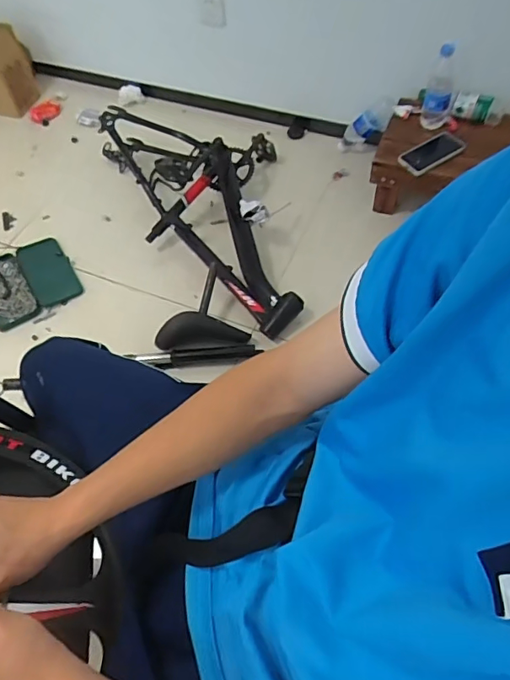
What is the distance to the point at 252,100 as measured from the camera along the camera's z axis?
1697 mm

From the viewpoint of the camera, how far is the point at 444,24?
4.073 feet

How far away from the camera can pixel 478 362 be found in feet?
0.874

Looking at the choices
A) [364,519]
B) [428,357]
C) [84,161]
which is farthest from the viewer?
[84,161]

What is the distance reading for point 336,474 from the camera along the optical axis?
39.6cm

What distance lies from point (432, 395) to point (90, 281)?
1.240 meters

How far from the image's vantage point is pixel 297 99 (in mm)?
1605

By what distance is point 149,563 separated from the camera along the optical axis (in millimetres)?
473

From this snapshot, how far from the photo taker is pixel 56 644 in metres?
0.384

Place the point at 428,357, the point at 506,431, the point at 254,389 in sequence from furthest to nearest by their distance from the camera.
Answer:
1. the point at 254,389
2. the point at 428,357
3. the point at 506,431

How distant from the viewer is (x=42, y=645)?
378 mm

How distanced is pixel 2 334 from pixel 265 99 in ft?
3.616

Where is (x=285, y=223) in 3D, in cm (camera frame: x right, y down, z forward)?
(8.5, -32.8, 142.4)

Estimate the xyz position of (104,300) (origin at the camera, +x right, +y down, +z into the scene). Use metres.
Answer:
(-0.409, -0.107, 1.364)

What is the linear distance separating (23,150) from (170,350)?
3.442 ft

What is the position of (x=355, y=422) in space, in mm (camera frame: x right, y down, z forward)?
(73, 60, 368)

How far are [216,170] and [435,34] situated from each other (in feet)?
2.156

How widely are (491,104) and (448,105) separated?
0.117 meters

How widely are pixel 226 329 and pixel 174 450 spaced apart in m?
0.790

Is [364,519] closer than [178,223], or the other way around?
[364,519]

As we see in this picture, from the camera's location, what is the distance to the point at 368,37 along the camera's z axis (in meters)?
1.262

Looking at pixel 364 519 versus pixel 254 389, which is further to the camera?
pixel 254 389

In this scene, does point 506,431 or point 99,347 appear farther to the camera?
point 99,347
